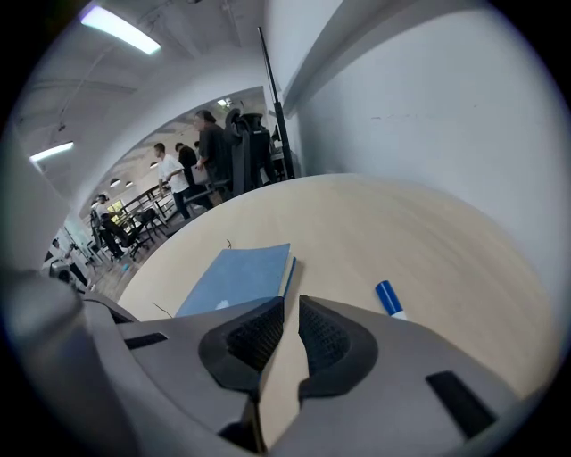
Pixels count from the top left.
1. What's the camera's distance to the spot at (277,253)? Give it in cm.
About 21.4 cm.
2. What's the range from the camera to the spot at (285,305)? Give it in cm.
15.0 cm.
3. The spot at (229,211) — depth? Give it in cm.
Estimated at 45.1 cm.
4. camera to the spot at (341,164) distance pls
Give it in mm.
Close to 1046 mm.
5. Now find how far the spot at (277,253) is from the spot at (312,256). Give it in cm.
Just about 5.7 cm.
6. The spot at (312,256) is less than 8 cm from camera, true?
No.
